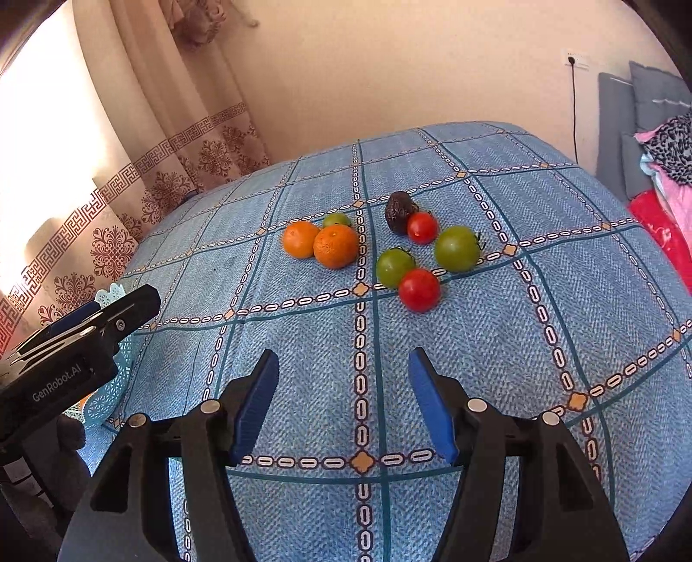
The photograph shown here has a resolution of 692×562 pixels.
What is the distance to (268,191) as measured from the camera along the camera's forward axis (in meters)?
0.410

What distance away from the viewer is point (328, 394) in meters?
0.158

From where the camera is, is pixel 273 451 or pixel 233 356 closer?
pixel 273 451

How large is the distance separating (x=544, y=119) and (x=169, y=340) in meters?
1.471

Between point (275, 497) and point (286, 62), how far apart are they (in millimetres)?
1242

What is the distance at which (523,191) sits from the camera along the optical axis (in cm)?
22.5

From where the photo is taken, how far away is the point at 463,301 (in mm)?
171

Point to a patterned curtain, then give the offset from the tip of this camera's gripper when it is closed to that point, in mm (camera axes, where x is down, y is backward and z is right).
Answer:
[143,190], offset (-268, -361, -496)

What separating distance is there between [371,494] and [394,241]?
0.662ft

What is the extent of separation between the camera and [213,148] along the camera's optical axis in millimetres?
708

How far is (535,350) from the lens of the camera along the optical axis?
5.10 inches

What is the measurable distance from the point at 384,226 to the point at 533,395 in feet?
0.659

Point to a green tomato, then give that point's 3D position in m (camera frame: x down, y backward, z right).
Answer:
[394,267], at (-0.012, -0.188, 0.036)

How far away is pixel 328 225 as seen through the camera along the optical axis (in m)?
0.254

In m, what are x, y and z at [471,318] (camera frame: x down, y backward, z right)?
(0.022, -0.162, 0.084)

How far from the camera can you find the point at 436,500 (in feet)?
0.315

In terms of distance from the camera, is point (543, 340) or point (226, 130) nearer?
point (543, 340)

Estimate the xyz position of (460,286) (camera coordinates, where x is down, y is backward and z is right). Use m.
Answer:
(0.001, -0.181, 0.085)
